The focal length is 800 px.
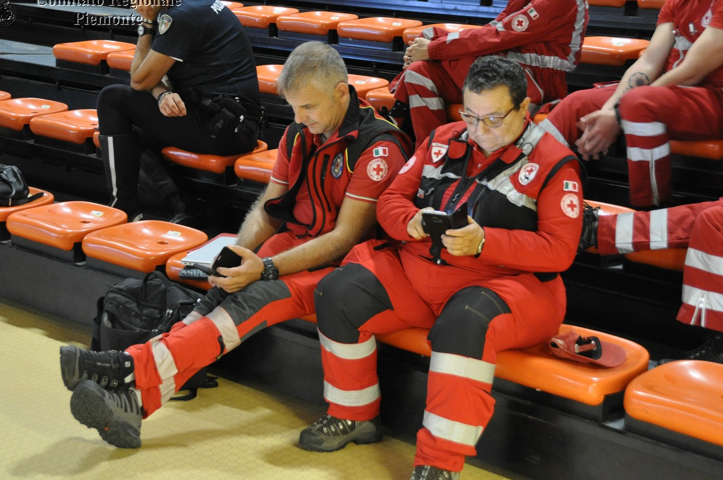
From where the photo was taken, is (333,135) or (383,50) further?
(383,50)

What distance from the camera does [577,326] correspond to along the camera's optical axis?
2527mm

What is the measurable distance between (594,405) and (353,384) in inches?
26.2

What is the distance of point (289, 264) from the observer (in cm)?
242

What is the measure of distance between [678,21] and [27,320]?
2.61 m

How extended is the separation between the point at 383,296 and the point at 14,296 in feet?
5.78

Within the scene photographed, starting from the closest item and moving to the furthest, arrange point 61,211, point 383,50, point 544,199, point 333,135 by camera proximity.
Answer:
point 544,199 < point 333,135 < point 61,211 < point 383,50

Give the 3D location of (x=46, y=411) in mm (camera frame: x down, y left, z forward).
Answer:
(524, 962, 2443)

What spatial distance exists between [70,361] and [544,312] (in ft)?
4.23

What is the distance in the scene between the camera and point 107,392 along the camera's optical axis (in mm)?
2138

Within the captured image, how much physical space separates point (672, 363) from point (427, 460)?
676 millimetres

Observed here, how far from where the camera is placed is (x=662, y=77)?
2.61 meters

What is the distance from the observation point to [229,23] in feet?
11.1

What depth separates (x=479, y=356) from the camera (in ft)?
6.39

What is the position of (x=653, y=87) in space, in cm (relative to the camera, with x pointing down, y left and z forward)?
(-48, -93, 252)

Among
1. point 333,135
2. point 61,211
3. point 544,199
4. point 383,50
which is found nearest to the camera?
point 544,199

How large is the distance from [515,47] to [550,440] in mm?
1617

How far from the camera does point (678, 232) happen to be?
2.23 m

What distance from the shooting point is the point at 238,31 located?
3.43 metres

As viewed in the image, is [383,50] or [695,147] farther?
[383,50]

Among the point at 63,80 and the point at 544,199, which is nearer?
the point at 544,199

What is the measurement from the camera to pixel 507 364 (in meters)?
2.07

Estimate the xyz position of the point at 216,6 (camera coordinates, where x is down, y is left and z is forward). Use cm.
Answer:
(-98, 61, 336)
